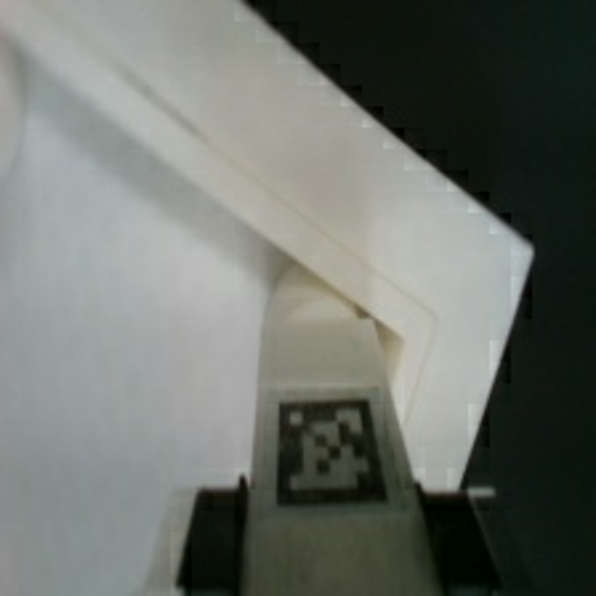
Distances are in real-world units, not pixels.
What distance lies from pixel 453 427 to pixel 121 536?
0.12 m

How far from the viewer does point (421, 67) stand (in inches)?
5.21

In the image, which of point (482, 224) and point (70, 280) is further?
point (70, 280)

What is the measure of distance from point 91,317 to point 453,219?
0.11 metres

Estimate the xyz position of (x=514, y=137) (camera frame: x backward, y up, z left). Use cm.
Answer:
(-13.7, 2.9, -6.9)

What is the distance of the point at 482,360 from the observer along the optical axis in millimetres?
120

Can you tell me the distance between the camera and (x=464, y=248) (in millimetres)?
115

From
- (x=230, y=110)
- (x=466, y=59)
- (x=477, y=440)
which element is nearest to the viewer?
(x=230, y=110)

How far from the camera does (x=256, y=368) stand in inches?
5.69

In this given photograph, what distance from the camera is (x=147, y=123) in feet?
0.34

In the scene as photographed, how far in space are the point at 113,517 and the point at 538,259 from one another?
159 millimetres

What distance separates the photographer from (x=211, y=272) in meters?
0.14

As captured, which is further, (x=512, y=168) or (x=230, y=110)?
(x=512, y=168)

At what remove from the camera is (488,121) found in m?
0.14

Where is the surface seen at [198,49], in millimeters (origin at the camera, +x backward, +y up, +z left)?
(-103, 34, 25)

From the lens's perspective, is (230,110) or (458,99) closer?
(230,110)

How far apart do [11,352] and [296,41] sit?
11.0cm

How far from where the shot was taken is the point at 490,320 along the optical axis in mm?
118

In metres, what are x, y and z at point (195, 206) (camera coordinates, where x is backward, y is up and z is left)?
(-0.134, 0.016, 0.034)

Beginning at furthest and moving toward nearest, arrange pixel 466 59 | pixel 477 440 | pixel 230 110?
pixel 477 440, pixel 466 59, pixel 230 110

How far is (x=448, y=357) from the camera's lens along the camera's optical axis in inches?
4.70

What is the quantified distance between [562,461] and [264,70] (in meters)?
0.14

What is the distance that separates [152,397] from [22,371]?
0.141ft
